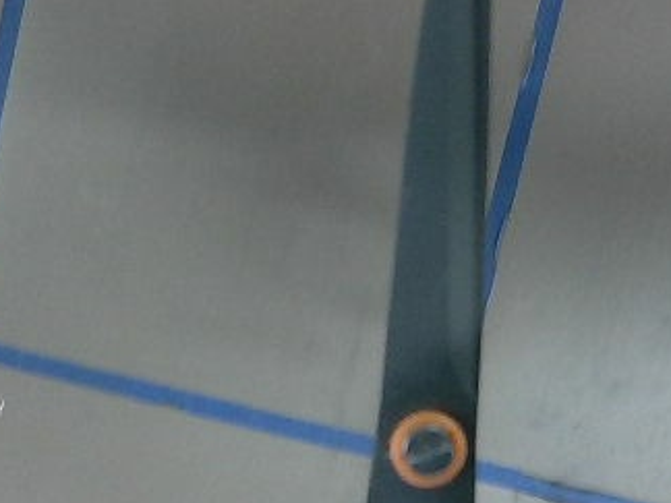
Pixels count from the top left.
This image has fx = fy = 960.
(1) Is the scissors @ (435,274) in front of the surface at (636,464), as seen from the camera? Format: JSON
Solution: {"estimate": true}
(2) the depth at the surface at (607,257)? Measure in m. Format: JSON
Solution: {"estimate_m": 0.437}
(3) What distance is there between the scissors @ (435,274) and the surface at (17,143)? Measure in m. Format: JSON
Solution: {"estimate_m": 0.351}
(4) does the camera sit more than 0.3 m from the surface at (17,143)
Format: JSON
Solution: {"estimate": true}
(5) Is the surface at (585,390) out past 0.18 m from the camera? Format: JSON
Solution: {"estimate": true}
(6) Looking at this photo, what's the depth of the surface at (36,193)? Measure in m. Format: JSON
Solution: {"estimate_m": 0.448}
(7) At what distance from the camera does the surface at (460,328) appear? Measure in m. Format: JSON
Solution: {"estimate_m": 0.138}
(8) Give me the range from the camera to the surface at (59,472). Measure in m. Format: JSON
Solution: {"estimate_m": 0.463}
